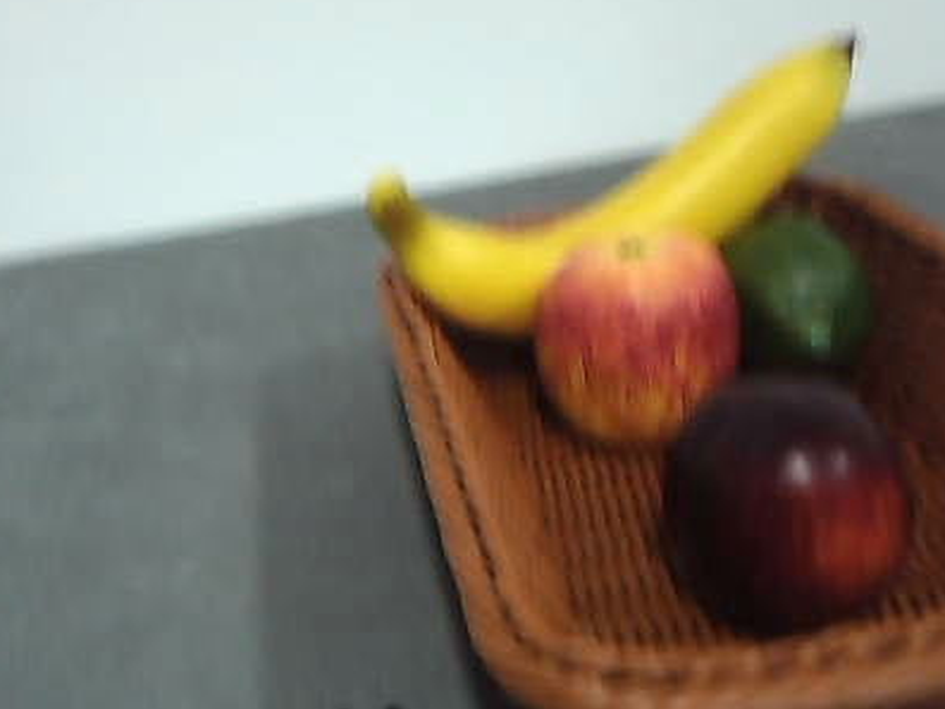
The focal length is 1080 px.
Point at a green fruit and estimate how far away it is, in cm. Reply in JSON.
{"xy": [800, 287], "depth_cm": 37.2}
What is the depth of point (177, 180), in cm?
69.8
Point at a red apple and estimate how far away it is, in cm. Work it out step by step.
Pixel: (635, 330)
Opposite edges: (637, 237), (637, 442)
Size in the image = 442 - 237 = 205 px
Actual size ≈ 6.9 cm
Distance from the camera = focal length · actual size / size in the image = 1080 · 6.9 / 205 = 36.4 cm
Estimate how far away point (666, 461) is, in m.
0.309
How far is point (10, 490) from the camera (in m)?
0.441
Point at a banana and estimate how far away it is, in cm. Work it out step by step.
Pixel: (483, 275)
Opposite edges: (405, 268), (817, 146)
Size in the image = √((817 - 405)² + (268 - 146)²) = 430 px
Actual size ≈ 16.7 cm
Distance from the camera = focal length · actual size / size in the image = 1080 · 16.7 / 430 = 41.9 cm
